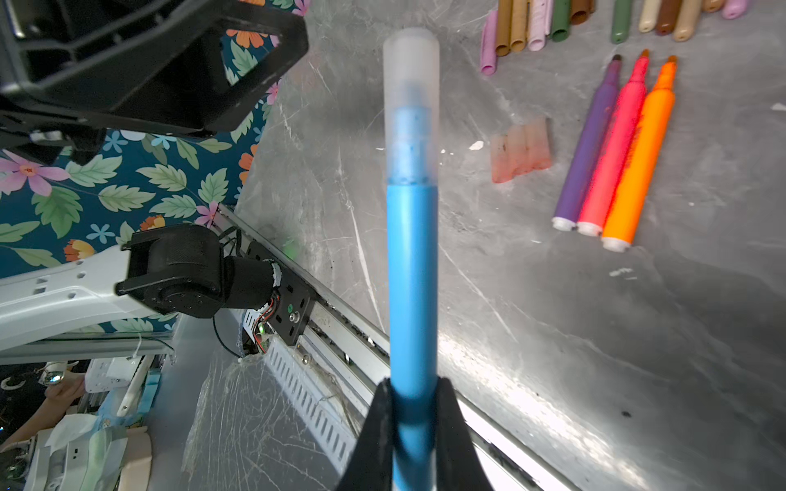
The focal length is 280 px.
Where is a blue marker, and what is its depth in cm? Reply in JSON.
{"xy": [410, 52], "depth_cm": 6.8}
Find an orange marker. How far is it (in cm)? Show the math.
Pixel: (659, 103)
Edge pixels: (613, 250), (675, 56)
Span in pixels = sqrt((675 - 613)**2 + (250 - 56)**2) = 204 px
Actual span ~ 12.6 cm
Distance = focal length * actual span / span in pixels = 280 * 12.6 / 204 = 17.3 cm
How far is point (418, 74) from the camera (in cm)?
6.9
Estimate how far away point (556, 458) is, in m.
0.175
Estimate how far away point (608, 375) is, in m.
0.169
